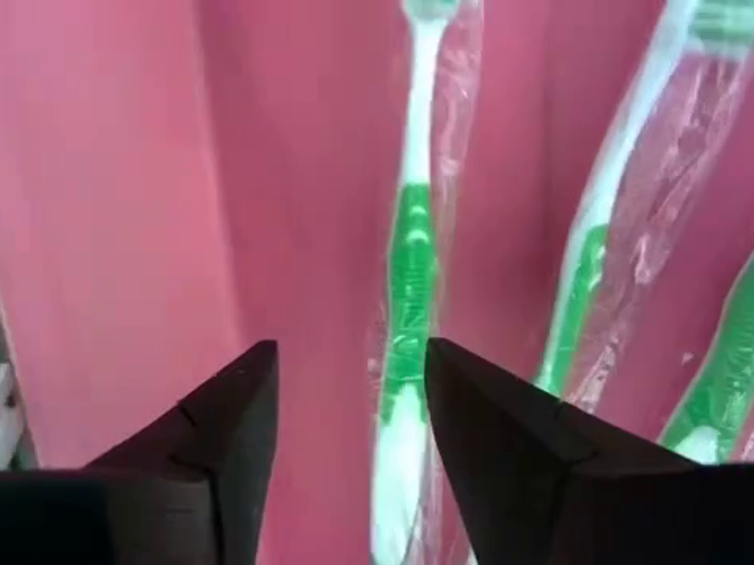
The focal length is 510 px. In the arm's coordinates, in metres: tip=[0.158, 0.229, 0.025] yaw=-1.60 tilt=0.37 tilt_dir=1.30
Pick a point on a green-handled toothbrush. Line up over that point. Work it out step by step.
Green-handled toothbrush: at (402, 424)
Where the gripper would land: (387, 327)
Offset right in the picture ≈ 0.005 m
Offset up in the picture ≈ -0.028 m
Picture right, in the arm's axes = (cos(yaw), sin(yaw)) = (cos(-1.60), sin(-1.60)) = (-0.029, -1.000)
Picture up, in the arm's axes = (-sin(yaw), cos(yaw)) = (1.000, -0.029)
Move = offset right * picture right + offset up * picture up = 0.005 * (-0.029, -1.000) + (-0.028) * (1.000, -0.029) = (-0.028, -0.004) m
Goal = tip + move = (0.158, 0.229) + (-0.028, -0.004) = (0.130, 0.225) m
Distance to move = sqrt((-0.028)^2 + (-0.004)^2) = 0.028 m
Lined up before moving (within 0.02 m)? 0.028 >= 0.02, so no
